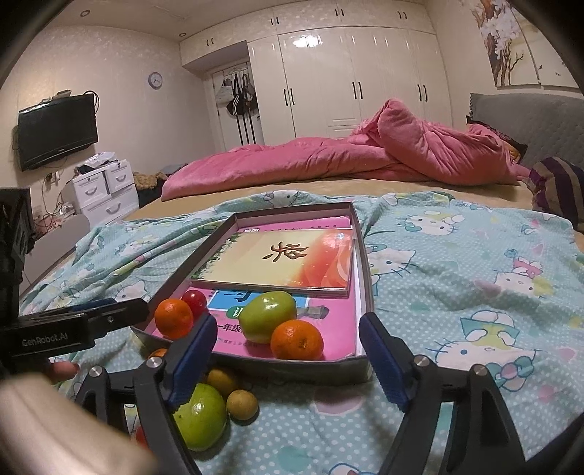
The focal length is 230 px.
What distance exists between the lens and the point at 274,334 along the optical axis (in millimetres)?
159

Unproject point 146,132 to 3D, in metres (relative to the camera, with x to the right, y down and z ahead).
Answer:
(-1.534, -1.312, 1.759)

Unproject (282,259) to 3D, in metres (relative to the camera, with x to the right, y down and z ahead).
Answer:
(-0.009, 0.005, 0.285)

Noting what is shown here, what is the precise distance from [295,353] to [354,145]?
72.0cm

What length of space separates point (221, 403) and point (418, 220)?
38.2 cm

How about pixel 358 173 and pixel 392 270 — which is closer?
pixel 392 270

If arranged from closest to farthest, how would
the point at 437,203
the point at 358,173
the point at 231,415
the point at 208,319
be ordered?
the point at 208,319, the point at 231,415, the point at 437,203, the point at 358,173

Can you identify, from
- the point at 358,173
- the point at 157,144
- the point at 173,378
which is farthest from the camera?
the point at 157,144

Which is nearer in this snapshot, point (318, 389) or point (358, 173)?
point (318, 389)

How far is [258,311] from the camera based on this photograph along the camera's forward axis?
174 millimetres

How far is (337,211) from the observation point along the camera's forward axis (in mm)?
383

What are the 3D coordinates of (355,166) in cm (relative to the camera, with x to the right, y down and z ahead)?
(21.4, -29.1, 67.1)

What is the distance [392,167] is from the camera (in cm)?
62.8

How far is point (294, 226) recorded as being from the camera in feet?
1.278

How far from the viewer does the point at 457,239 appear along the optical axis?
0.266 meters

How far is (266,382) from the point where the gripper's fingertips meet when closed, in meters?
0.070

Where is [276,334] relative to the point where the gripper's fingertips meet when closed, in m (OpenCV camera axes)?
(-0.011, 0.021, 0.027)

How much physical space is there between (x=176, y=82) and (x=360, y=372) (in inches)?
134.34

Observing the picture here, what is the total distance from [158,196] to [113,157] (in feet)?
1.790

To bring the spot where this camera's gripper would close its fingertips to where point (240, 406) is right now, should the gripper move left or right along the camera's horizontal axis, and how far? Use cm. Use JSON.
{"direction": "left", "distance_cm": 3.5}

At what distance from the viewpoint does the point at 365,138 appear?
939 mm

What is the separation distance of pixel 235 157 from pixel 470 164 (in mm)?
907

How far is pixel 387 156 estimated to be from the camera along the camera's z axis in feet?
2.058

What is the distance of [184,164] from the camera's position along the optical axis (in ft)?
7.211

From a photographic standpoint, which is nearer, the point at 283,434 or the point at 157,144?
the point at 283,434

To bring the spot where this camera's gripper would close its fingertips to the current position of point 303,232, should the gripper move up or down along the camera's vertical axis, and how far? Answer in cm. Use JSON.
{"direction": "up", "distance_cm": 7.2}

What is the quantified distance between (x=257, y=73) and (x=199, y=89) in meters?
1.141
